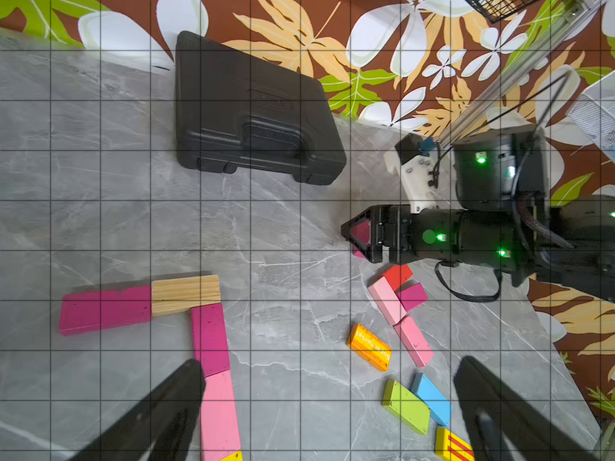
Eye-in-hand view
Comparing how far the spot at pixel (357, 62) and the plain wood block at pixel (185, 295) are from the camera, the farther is the spot at pixel (357, 62).
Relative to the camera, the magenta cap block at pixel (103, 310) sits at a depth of 23.5 cm.
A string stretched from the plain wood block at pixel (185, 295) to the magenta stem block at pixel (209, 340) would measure 4.7 cm.
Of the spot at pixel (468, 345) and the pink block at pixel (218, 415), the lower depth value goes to the pink block at pixel (218, 415).
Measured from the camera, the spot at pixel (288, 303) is 32.0 cm away.
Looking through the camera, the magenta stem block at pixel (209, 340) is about 25.5 cm away.
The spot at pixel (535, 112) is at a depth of 59.1 cm.
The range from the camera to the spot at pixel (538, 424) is 5.9 cm.
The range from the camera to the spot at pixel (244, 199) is 36.2 cm.
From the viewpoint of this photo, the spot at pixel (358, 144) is 54.8 cm away.
